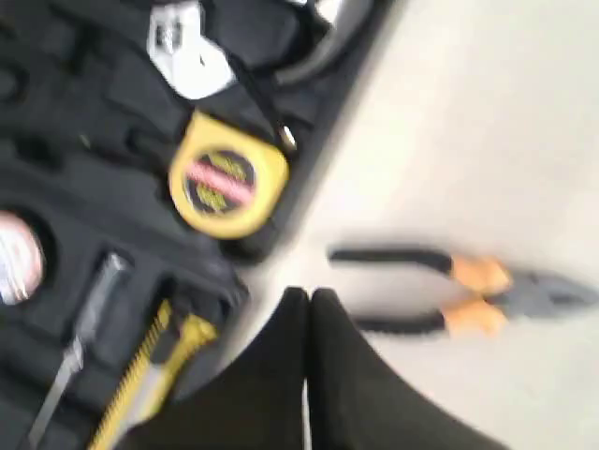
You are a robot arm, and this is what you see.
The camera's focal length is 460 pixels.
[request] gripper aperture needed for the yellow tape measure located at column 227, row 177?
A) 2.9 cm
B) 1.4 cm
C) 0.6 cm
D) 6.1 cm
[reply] D)
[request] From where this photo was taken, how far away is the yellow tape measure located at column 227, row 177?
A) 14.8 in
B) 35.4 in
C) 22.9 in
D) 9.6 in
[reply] D)
